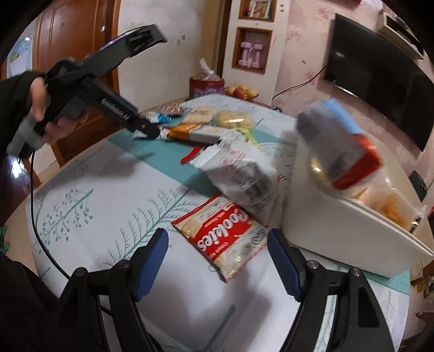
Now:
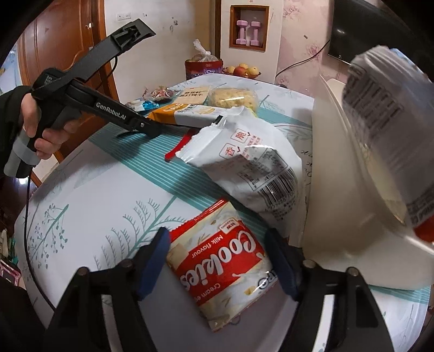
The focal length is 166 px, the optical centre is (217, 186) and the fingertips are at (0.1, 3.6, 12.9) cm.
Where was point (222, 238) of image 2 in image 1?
[224, 213]
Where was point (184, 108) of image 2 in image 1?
[197, 128]
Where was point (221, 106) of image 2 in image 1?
[224, 126]
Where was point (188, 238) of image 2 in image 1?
[199, 215]
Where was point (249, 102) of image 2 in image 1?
[247, 124]
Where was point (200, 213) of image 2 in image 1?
[207, 200]
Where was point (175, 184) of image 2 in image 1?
[189, 180]
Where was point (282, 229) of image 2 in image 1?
[262, 218]
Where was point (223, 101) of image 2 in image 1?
[226, 122]
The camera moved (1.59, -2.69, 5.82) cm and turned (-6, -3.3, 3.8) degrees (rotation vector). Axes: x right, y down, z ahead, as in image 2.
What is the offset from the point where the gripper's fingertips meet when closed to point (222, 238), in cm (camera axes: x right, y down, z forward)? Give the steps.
Match in image 1: (224, 213)
Lens distortion: small
With the camera's turn undone = (224, 213) rotated by (6, 3.3, -3.8) degrees = (235, 195)
Disparity in y = 195 - 238 = -43 px
Pixels from centre = 195 - 186 = 9 px
Depth = (focal length * move down - pixels from centre * move ahead) / disparity = (166 * (-2.69) - 9 * 5.82) / (-43) = (-446.54 - 52.38) / (-43) = -498.92 / (-43) = 11.6 cm
Right of the camera = (x - centre x) * depth / focal length = (222 - 217) * 11.6 / 166 = 0.3 cm
Down from the camera = (y - centre y) * depth / focal length = (238 - 186) * 11.6 / 166 = 3.6 cm
From the fingertips = (right, down, depth) - fingertips = (0.3, 3.6, 11.6) - (0.1, 3.6, 12.9) = (0.2, 0.0, -1.3) cm
Would closing now pinch that exact spot? yes
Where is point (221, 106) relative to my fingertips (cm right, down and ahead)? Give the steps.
Match in image 1: (224, 126)
Lens distortion: small
With the camera's turn undone = (224, 126) rotated by (6, 3.3, -3.8) degrees = (229, 105)
Disparity in x = 229 - 221 = 8 px, too small to triangulate
Depth by eye ≈ 23.5 cm
Right of the camera ≈ 0.6 cm
Down from the camera ≈ -12.4 cm
From the fingertips = (right, down, depth) - fingertips = (0.6, -12.4, 23.5) - (0.1, 3.6, 12.9) = (0.5, -16.0, 10.6) cm
Would closing now pinch that exact spot? no
